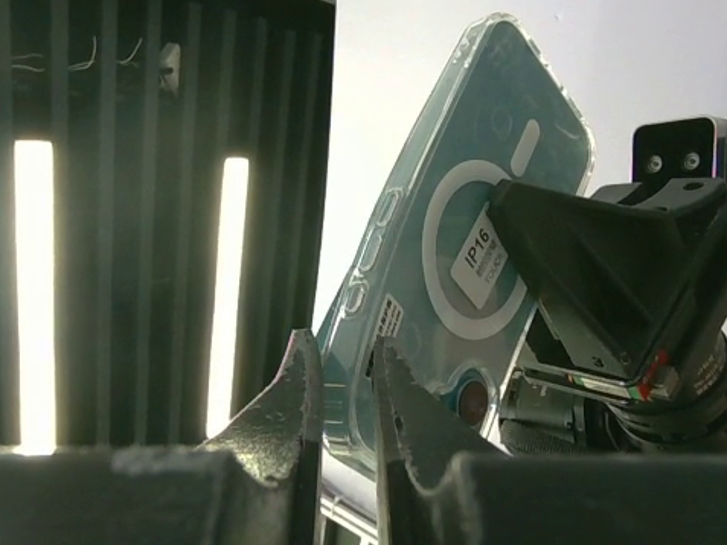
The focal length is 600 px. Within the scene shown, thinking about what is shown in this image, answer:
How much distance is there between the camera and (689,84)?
2.093 feet

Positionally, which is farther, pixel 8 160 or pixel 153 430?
pixel 153 430

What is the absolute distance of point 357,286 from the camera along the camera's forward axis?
0.521 ft

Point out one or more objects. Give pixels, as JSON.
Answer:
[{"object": "clear phone case", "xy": [477, 204]}]

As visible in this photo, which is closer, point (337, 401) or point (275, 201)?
point (337, 401)

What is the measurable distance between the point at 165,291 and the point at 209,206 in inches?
19.26

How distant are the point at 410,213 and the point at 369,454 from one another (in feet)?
0.22

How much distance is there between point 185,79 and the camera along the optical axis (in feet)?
9.61

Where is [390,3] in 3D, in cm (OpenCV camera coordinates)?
(3.9, -38.4, 84.9)

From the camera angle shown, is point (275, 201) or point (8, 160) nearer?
point (8, 160)

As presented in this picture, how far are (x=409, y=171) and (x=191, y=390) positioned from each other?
3194 mm

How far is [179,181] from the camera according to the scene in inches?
117.15

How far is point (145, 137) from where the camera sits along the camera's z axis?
2.85 metres

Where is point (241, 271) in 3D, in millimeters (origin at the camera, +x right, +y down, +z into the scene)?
(-652, -4, 3191)

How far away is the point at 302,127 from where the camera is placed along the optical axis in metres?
3.28

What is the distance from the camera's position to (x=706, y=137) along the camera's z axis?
27.5 centimetres

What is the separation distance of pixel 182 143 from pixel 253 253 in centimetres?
67.4

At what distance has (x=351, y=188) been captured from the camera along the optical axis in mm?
944
